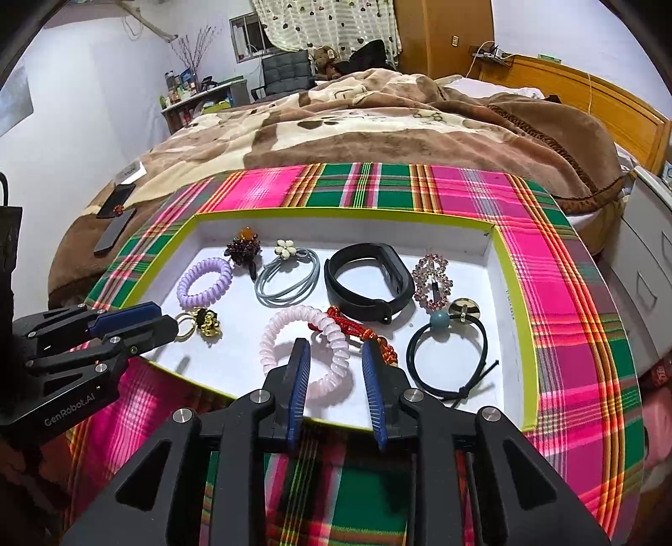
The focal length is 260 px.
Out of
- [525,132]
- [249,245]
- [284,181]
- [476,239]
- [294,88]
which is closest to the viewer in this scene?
[476,239]

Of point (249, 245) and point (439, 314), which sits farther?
point (249, 245)

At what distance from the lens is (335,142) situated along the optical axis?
0.545 meters

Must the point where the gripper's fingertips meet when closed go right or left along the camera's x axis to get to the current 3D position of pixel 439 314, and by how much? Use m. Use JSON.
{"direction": "right", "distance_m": 0.063}

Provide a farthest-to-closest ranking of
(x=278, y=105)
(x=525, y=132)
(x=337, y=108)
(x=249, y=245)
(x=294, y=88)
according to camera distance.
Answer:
(x=294, y=88)
(x=278, y=105)
(x=337, y=108)
(x=525, y=132)
(x=249, y=245)

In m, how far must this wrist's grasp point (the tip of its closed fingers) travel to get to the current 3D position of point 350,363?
0.022

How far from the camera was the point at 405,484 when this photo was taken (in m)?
0.097

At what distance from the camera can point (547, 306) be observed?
0.490ft

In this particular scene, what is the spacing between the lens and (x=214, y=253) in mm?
235

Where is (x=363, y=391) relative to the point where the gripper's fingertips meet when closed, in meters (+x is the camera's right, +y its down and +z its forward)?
(0.015, 0.024, 0.005)

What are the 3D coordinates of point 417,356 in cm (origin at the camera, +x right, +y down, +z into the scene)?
(4.9, 4.4, 14.3)

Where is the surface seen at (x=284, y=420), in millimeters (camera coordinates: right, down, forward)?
(-15, 43, 71)

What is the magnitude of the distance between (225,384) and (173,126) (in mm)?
2636

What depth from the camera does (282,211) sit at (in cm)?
21.2

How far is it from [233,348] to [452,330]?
14.4 centimetres

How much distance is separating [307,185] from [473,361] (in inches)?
10.24

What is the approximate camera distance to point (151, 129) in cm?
149.1

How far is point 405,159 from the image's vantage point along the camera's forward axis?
476 millimetres

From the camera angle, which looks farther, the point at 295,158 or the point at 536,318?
the point at 295,158

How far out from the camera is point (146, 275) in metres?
0.182

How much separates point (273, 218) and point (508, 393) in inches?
8.61

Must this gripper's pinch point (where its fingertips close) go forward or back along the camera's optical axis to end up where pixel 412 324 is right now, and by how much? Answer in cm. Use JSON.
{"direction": "forward", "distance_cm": 2.8}

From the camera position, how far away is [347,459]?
11.1 centimetres

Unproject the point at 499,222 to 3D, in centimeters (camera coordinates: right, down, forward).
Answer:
(16.8, -6.0, 22.0)

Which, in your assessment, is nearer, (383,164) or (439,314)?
(439,314)

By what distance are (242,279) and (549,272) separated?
26.6cm

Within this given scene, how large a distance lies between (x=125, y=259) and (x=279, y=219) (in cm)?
23.3
